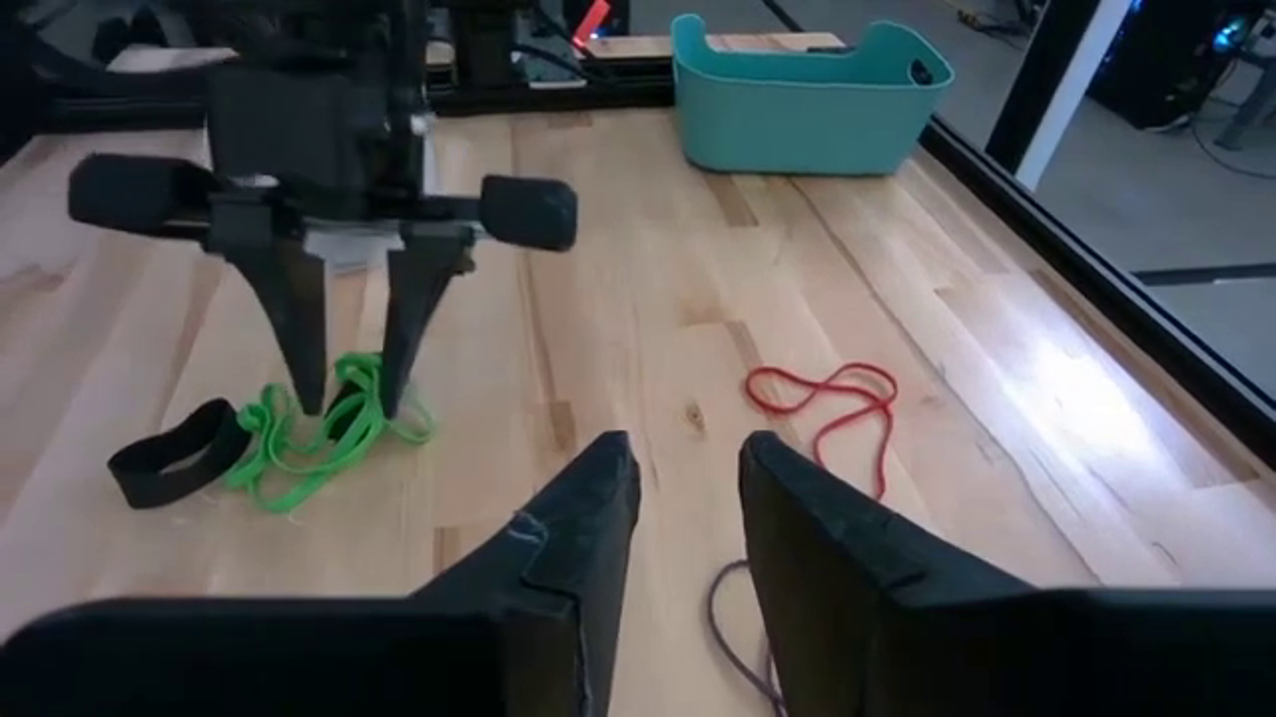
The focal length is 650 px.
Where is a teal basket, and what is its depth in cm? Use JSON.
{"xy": [794, 112], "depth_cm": 46.4}
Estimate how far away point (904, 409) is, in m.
0.337
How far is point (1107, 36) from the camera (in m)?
1.492
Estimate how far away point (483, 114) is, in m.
0.570
